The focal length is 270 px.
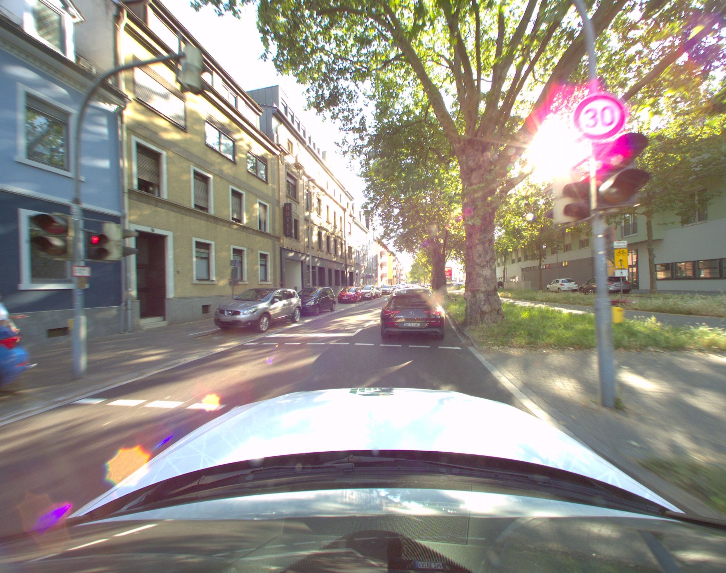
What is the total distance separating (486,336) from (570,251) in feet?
130

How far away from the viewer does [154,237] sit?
11.3 m

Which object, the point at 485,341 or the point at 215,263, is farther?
the point at 215,263

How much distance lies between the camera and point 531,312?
1020cm

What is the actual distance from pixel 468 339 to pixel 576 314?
5.57 meters

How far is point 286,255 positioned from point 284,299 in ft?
31.9

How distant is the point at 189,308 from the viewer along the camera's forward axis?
12.1m

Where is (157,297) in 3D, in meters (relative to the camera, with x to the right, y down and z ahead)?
(-8.81, 0.52, 11.36)

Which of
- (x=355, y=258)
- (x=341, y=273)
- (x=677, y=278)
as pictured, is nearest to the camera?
(x=677, y=278)

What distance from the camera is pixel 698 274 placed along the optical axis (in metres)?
20.0

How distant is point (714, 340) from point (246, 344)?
10686 millimetres

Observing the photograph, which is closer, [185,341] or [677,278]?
[185,341]

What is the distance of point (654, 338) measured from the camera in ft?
19.0

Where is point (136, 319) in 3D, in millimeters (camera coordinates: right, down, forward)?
(-8448, 1244, 9900)

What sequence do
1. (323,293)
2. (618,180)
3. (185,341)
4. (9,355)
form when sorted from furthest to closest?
(323,293), (185,341), (9,355), (618,180)

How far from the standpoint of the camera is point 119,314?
9374 millimetres

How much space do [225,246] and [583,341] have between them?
606 inches

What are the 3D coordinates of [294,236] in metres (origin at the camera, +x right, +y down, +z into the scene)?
(-6.05, -3.92, 22.38)

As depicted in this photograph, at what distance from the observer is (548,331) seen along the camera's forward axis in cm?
698

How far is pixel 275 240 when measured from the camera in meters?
19.3

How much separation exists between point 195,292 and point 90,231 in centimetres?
776

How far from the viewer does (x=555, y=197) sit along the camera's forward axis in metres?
3.98

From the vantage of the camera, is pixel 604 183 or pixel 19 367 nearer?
pixel 604 183
